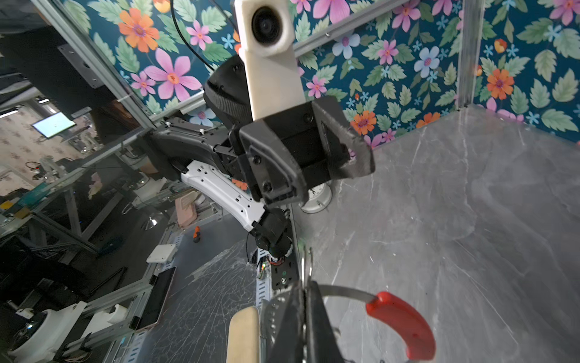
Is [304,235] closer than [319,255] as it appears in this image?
No

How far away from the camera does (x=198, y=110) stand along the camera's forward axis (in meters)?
0.658

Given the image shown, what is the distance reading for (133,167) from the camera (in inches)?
31.26

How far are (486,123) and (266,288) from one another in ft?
2.640

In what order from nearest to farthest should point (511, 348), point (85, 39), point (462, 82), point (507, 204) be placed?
1. point (511, 348)
2. point (507, 204)
3. point (85, 39)
4. point (462, 82)

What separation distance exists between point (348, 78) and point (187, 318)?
822 mm

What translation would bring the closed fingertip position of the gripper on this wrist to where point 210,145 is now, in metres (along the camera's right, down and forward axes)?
(-0.156, -0.097, 0.246)

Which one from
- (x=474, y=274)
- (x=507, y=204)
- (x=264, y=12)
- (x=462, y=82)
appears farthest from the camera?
(x=462, y=82)

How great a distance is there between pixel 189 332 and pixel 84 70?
0.781 m

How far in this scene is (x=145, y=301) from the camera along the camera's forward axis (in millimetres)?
634

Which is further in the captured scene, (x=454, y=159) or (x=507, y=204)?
(x=454, y=159)

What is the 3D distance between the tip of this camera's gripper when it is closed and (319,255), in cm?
46.7

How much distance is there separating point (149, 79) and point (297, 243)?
0.619m

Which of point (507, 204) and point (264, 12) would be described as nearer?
point (264, 12)

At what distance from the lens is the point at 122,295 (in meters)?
0.682

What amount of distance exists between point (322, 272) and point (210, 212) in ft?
1.875

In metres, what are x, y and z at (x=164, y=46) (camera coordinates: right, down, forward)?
(-0.384, -0.331, 0.559)

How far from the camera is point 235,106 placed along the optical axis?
22.9 centimetres

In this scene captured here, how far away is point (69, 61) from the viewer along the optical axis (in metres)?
0.608

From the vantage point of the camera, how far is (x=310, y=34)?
1.974ft

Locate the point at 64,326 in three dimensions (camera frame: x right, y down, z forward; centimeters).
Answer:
(-75.5, 44.5, 64.4)

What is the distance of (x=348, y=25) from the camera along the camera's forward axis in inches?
23.16

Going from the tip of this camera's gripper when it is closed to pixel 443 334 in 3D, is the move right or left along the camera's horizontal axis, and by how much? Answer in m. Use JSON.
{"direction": "right", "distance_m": 0.236}

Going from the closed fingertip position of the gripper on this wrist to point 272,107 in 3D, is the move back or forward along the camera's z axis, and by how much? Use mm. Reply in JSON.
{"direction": "forward", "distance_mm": 75}

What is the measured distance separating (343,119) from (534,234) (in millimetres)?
509

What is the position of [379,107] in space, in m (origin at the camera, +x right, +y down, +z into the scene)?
(0.280, -0.235, 0.763)

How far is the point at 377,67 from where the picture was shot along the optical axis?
0.685m
